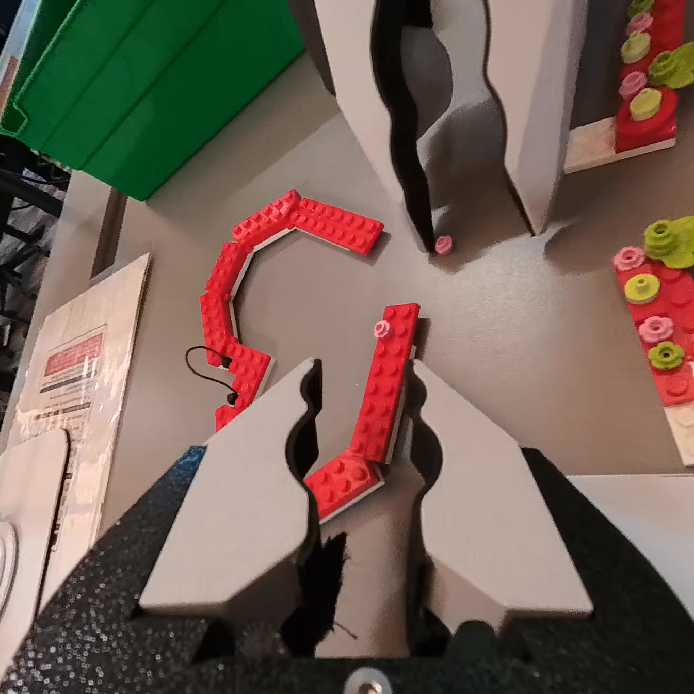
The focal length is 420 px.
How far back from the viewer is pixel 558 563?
0.207 feet

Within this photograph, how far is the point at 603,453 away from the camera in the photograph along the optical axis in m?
0.115

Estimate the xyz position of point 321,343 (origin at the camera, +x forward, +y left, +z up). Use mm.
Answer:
(203, 12, 0)

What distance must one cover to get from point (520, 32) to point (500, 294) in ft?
0.239

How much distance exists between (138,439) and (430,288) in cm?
21.6

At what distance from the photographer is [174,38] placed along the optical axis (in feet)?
0.981

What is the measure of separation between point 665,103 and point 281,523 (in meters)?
0.165

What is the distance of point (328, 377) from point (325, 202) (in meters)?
0.105

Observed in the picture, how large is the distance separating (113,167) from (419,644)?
0.408 meters

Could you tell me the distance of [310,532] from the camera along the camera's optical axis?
0.071m

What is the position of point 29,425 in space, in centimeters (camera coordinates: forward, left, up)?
(39.8, 29.8, -7.8)

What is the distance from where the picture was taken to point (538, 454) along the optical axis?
0.088 metres

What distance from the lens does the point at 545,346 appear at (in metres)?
0.138

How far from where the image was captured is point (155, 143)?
359 mm

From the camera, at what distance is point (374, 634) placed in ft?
0.435

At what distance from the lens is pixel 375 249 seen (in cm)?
20.5

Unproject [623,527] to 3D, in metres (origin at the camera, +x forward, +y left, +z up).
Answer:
(0.104, -0.076, -0.050)
